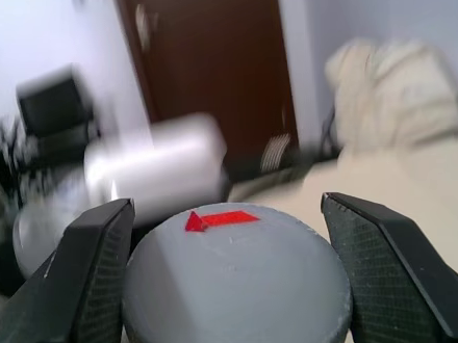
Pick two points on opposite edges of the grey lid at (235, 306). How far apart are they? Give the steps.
Physical size ≈ 4.3 cm
Endpoints: (124, 306), (351, 306)
Apparent size = 351 − 124 = 227 px
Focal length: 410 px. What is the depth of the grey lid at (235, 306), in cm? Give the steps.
Distance from the camera = focal length × physical size ÷ apparent size = 410 × 4.3 ÷ 227 = 7.8 cm
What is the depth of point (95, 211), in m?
0.087
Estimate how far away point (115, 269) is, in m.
0.080
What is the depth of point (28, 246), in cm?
26.1
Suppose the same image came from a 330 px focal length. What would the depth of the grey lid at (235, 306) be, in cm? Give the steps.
Distance from the camera = focal length × physical size ÷ apparent size = 330 × 4.3 ÷ 227 = 6.3 cm
